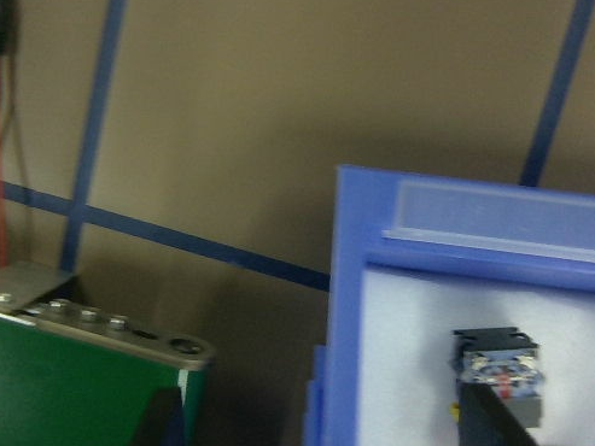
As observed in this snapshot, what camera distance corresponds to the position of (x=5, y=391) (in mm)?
258

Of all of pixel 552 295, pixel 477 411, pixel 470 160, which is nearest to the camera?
pixel 477 411

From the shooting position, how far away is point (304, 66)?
29.8cm

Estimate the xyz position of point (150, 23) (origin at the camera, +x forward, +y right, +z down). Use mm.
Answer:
(298, -80, -108)

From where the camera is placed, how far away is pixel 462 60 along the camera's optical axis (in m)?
0.295

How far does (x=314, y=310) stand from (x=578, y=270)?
0.446 feet

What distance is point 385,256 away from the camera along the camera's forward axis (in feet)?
0.857

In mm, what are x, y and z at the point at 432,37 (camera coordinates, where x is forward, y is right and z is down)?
(294, 71, -97)

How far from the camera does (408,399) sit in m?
0.293

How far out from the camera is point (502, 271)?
0.267 meters

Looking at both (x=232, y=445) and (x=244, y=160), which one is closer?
(x=244, y=160)

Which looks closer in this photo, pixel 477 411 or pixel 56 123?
pixel 477 411

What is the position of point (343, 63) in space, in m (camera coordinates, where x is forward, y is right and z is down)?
(0.297, 0.024, -0.085)

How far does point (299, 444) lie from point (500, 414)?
0.220m

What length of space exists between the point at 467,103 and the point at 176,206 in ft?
0.549

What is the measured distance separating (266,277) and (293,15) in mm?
144

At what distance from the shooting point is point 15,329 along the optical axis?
0.253 meters

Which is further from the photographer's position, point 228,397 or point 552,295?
point 228,397

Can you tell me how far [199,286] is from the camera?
1.049 feet

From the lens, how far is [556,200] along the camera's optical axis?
0.837 ft

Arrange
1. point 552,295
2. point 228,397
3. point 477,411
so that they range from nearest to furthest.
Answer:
point 477,411, point 552,295, point 228,397

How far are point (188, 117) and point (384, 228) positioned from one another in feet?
0.427

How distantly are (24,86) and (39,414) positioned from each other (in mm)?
175
